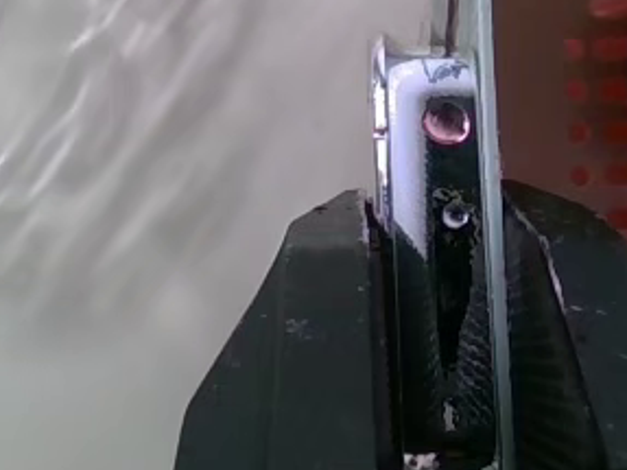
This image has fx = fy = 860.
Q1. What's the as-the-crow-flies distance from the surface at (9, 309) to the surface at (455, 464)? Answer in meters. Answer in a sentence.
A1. Taking depth into account, the surface at (9, 309) and the surface at (455, 464) are 0.118 m apart.

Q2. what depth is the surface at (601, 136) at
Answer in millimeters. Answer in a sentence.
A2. Relative to the camera, the surface at (601, 136) sits at a depth of 146 mm.

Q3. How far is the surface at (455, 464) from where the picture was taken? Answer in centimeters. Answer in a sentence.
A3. Looking through the camera, the surface at (455, 464) is about 8.0 cm away.

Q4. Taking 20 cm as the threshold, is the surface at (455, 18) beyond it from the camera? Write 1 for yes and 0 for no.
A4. 0

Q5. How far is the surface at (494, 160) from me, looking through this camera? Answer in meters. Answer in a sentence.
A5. Looking through the camera, the surface at (494, 160) is about 0.082 m away.

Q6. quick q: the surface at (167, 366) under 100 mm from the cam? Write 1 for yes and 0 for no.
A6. 0

